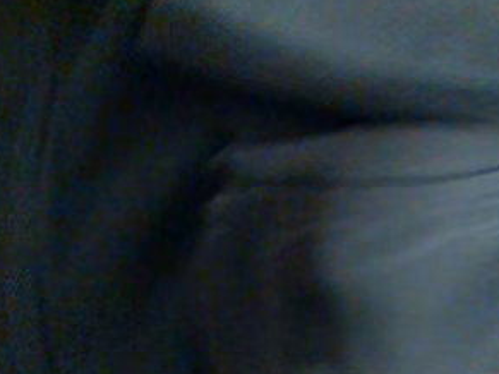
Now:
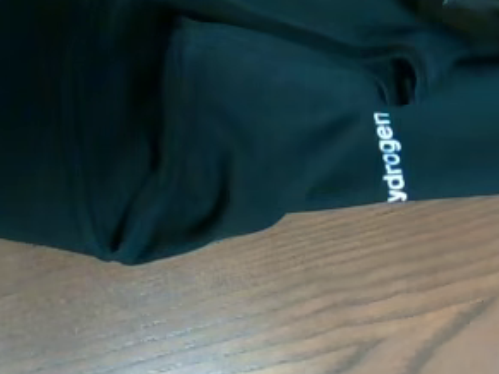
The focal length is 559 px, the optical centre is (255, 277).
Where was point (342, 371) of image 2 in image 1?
out of view
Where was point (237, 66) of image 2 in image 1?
[343, 158]
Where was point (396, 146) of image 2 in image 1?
out of view
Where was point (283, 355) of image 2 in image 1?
out of view
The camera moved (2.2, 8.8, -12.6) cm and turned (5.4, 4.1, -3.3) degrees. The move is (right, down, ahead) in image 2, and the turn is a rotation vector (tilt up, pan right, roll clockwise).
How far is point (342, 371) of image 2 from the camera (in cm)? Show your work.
Same point in image 1: out of view, so can't triangulate
Depth by eye ≈ 29.8 cm
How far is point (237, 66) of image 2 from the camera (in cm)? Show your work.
Same point in image 1: (343, 158)
Lens distortion: small
Without the rotation = (343, 158) rotated by (-5.4, -4.1, 3.3) degrees = (306, 217)
Shift in y = 217 − 66 = 151 px
Pixels from centre = 217 − 277 = -60 px
Depth = (focal length × move down − pixels from centre × move ahead) / shift = (559 × 8.8 − (-60) × (-12.6)) / 151 = (4919.2 − 756) / 151 = 4163.2 / 151 = 27.6 cm
